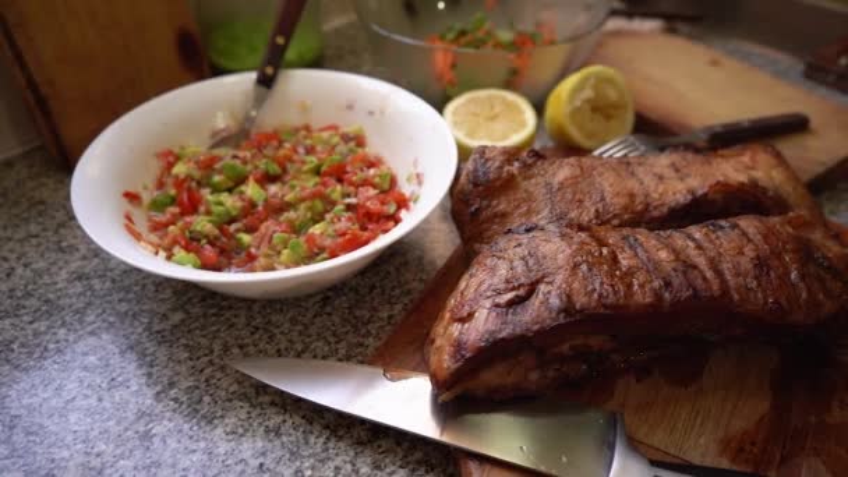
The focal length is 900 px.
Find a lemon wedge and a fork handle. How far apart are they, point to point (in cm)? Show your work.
Lemon wedge: at (490, 119), depth ≈ 66.4 cm
Fork handle: at (753, 129), depth ≈ 67.0 cm
Offset in the image plane ≈ 19.7 cm
Depth offset = 67.0 − 66.4 = 0.6 cm
Distance = √(offset in the image plane² + depth offset²) = √(19.7² + 0.6²) = 19.7 cm
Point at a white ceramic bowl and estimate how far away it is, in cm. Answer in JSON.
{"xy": [283, 106], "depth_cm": 64.1}
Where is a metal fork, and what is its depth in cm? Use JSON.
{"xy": [706, 135], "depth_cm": 66.4}
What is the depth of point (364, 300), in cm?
56.6
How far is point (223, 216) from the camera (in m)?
0.571
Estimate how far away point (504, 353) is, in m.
0.470
